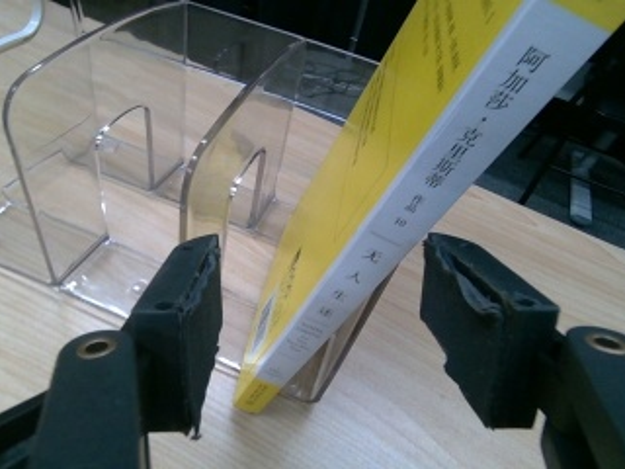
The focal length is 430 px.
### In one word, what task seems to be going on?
Shelving

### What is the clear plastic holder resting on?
On a wooden table

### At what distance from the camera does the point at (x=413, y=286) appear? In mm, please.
300 mm

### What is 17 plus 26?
It's 43

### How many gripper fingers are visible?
There are two gripper fingers visible.

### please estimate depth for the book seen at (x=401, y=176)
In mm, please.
105 mm

